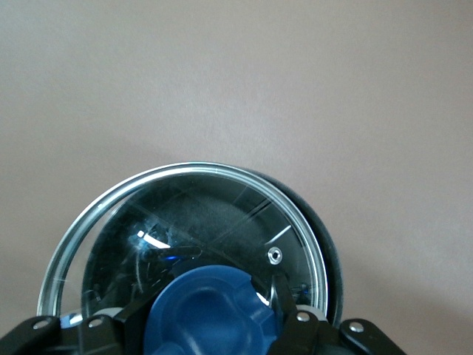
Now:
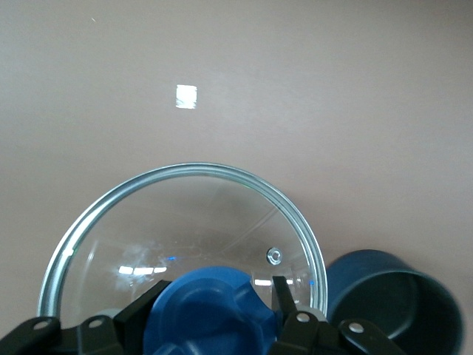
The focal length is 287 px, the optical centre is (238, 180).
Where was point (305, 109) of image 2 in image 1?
out of view
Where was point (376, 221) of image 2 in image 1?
[269, 144]
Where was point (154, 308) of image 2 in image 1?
on the gripper
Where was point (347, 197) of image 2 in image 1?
[238, 94]
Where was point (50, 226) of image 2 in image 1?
out of view
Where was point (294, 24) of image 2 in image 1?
out of view
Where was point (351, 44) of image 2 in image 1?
out of view
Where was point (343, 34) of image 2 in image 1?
out of view
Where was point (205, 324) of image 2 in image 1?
moved
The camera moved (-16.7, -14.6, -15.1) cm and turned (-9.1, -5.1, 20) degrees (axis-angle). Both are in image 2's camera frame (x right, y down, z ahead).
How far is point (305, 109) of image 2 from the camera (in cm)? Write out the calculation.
Same point in image 1: out of view, so can't triangulate
Depth by eye: about 39.1 cm
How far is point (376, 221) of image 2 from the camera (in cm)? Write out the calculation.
Same point in image 1: (269, 144)
Lens distortion: small
Corrected for the turn = (269, 144) rotated by (9.1, 5.1, -20) degrees = (273, 83)
Disparity in y = 83 - 221 = -138 px
Pixels from centre = 83 - 180 = -97 px
Depth = (focal length * move down - pixels from centre * move ahead) / disparity = (287 * (-14.6) - (-97) * (-15.1)) / (-138) = (-4190.2 - 1464.7) / (-138) = -5654.9 / (-138) = 41.0 cm
